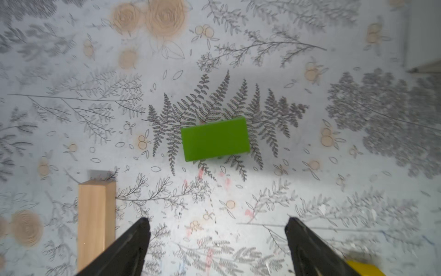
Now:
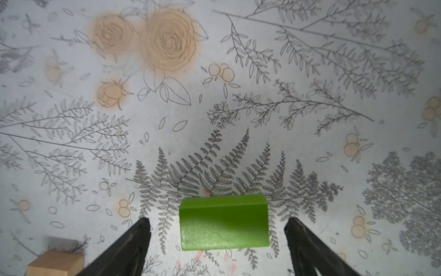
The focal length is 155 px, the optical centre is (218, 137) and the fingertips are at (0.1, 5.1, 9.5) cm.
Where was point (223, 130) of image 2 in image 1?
[209, 73]
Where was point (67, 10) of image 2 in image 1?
[96, 6]
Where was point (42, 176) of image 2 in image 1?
[84, 125]
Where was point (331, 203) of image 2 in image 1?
[300, 120]
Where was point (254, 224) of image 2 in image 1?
[236, 134]
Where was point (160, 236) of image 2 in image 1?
[170, 161]
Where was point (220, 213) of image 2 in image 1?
[210, 128]
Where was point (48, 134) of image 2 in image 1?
[87, 93]
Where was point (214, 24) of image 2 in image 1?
out of view
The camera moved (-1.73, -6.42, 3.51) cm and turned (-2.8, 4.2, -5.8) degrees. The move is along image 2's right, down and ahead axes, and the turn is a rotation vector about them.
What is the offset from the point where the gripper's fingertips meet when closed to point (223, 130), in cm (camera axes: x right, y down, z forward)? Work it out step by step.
Same point in image 1: (209, 73)
Lens distortion: small, but non-square pixels can throw off triangulation
Estimated depth ≈ 11.9 cm
Right of the camera = (x - centre x) · depth / focal length = (223 - 218) · 11.9 / 155 = 0.4 cm
Down from the camera = (y - centre y) · depth / focal length = (130 - 137) · 11.9 / 155 = -0.5 cm
Offset = (right, down, depth) - fingertips = (0.4, -0.5, 11.9) - (0.1, 5.1, 9.5) = (0.3, -5.6, 2.4) cm
Would the fingertips close on that exact spot? no
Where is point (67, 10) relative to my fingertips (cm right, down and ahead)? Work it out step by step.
Same point in image 1: (96, 6)
Lens distortion: small, but non-square pixels can throw off triangulation
Estimated depth ≈ 11.2 cm
Right of the camera ≈ -10.9 cm
Down from the camera ≈ -8.6 cm
Offset = (right, down, depth) - fingertips = (-10.9, -8.6, 11.2) - (0.1, 5.1, 9.5) = (-11.0, -13.7, 1.7) cm
Would the fingertips close on that exact spot? no
